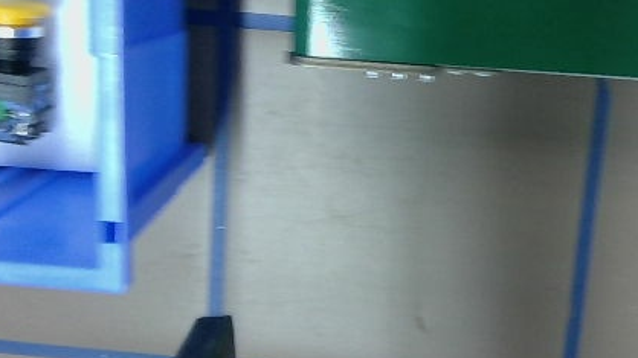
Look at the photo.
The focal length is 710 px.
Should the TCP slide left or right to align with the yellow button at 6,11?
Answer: left
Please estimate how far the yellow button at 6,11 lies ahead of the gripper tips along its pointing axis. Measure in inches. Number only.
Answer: 9.1
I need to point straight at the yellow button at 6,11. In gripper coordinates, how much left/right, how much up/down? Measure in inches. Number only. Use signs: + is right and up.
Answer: [-9.0, 2.6]
